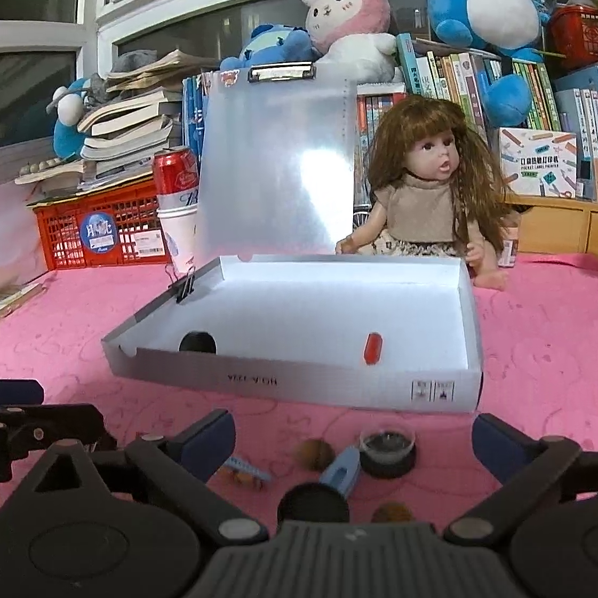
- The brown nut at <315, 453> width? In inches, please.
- 0.7 in
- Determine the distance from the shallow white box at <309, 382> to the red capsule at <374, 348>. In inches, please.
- 2.9 in
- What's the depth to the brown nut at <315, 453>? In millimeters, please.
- 206 mm
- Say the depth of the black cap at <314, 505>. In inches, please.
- 6.7 in
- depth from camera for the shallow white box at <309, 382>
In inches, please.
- 10.1 in
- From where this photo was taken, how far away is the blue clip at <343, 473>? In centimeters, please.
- 19.8 cm
